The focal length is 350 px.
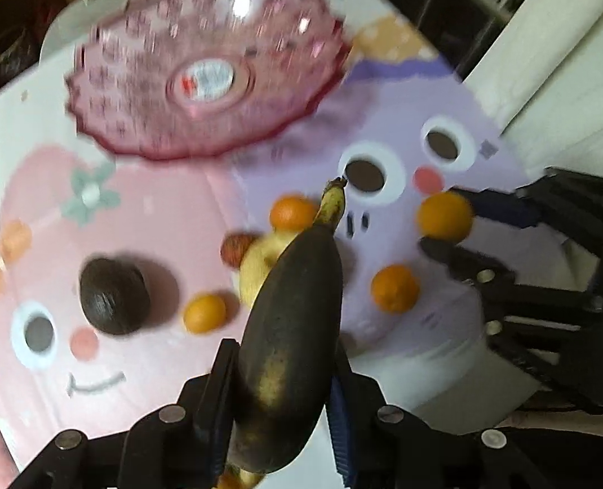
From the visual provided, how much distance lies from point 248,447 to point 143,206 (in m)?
0.27

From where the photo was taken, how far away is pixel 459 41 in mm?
459

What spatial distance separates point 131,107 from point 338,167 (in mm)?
217

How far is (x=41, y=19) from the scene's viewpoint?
2.900ft

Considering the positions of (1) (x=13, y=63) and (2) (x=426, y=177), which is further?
(1) (x=13, y=63)

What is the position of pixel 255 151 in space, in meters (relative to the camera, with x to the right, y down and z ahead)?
(-0.044, -0.090, 0.323)

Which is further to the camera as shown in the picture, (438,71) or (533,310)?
(438,71)

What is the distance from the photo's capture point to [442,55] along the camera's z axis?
1.680 feet

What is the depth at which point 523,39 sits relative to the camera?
0.788 ft

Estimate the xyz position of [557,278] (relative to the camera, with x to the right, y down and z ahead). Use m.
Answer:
(0.296, 0.034, 0.317)

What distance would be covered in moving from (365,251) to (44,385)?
34.0 centimetres

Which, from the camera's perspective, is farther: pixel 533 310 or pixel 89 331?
pixel 89 331

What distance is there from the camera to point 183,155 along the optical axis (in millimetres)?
243

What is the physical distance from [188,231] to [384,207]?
0.593 feet

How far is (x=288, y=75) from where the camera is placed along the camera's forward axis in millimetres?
326

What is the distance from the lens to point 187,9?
326mm

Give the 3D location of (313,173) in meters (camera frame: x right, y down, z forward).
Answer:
(0.011, -0.066, 0.321)

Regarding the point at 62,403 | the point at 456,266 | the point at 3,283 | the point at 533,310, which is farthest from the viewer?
the point at 3,283

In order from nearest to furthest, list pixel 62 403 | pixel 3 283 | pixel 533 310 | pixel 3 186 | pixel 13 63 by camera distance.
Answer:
pixel 533 310 < pixel 62 403 < pixel 3 283 < pixel 3 186 < pixel 13 63

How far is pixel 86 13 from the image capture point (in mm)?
335

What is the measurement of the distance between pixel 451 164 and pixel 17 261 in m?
0.47

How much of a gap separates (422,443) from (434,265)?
265mm

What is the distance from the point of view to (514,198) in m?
0.17
